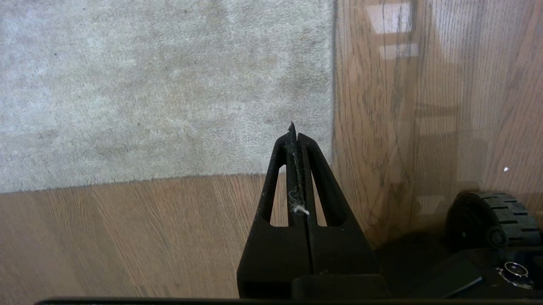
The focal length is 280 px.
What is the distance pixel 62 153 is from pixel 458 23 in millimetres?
697

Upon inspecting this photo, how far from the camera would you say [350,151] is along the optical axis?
1.598 ft

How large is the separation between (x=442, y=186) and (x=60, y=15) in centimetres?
69.6

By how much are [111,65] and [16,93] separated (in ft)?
0.606

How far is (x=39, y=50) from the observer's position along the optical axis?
1.416ft

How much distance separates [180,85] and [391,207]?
1.454 feet

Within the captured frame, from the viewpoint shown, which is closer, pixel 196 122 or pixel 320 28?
pixel 320 28

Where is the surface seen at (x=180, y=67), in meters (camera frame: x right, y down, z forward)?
(-0.142, -0.137, 0.429)

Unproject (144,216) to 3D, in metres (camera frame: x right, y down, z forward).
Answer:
(-0.262, 0.127, 0.561)

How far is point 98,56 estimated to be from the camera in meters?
0.430

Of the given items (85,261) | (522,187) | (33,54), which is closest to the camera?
(33,54)

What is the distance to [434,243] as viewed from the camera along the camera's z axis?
1.672 feet

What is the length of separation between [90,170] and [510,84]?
0.739 meters

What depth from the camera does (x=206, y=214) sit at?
0.552 m

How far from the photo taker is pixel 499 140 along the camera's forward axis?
467mm

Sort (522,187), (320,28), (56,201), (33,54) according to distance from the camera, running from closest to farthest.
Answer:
(320,28) < (33,54) < (522,187) < (56,201)

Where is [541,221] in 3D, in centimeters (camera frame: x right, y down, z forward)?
(52.5, 13.0, 52.8)

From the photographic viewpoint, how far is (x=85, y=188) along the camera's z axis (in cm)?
53.9

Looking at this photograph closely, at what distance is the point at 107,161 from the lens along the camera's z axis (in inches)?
19.88

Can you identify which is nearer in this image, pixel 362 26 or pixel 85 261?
pixel 362 26

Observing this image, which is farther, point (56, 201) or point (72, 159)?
point (56, 201)

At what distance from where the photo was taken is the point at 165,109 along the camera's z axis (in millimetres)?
458

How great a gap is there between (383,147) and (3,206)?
0.771m
